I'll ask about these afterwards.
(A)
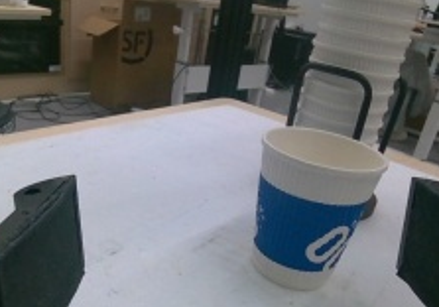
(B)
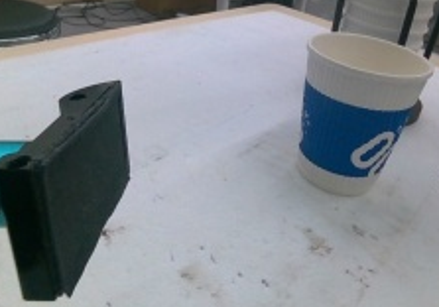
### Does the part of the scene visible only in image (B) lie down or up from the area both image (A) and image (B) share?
down

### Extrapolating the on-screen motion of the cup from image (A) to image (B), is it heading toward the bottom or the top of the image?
the top

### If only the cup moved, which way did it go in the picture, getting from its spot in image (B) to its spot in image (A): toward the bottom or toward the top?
toward the bottom

